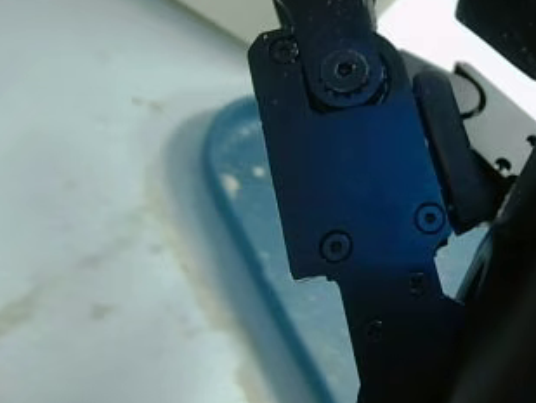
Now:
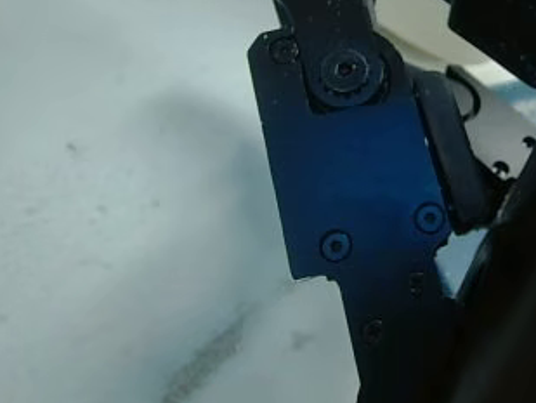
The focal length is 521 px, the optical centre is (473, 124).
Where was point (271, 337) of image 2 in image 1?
[70, 310]
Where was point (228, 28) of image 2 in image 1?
[48, 22]
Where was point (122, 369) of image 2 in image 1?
out of view
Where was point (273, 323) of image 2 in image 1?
[73, 298]
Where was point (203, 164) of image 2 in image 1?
[9, 148]
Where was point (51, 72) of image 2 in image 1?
out of view
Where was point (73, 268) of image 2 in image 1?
out of view
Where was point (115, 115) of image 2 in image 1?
out of view
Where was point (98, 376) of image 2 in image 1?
out of view
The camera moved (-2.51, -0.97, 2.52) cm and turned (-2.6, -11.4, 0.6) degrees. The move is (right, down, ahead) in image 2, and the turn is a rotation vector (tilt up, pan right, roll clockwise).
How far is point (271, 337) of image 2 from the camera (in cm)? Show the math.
Match in image 1: (70, 310)
Lens distortion: small
With the camera's turn undone = (70, 310) rotated by (2.6, 11.4, -0.6) degrees = (221, 267)
Disparity in y = 267 − 337 = -70 px
Pixels from centre = 267 − 124 = 143 px
Depth = (focal length × move down − pixels from centre × move ahead) ÷ disparity = (521 × (-0.97) − 143 × 2.52) ÷ (-70) = (-505.37 − 360.36) ÷ (-70) = -865.73 ÷ (-70) = 12.4 cm
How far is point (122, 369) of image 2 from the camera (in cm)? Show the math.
Match in image 1: out of view, so can't triangulate
Estimated depth ≈ 10.5 cm
